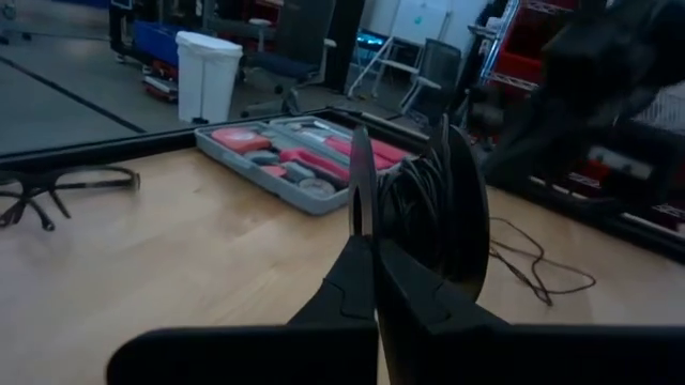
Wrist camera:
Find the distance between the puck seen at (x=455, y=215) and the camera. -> around 4.9 in
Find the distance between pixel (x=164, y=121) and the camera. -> around 98.2 in
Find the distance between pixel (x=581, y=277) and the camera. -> around 15.7 in
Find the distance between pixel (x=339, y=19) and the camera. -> around 139.6 in
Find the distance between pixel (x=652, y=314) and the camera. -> around 14.3 in
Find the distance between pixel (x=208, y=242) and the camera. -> around 11.1 in
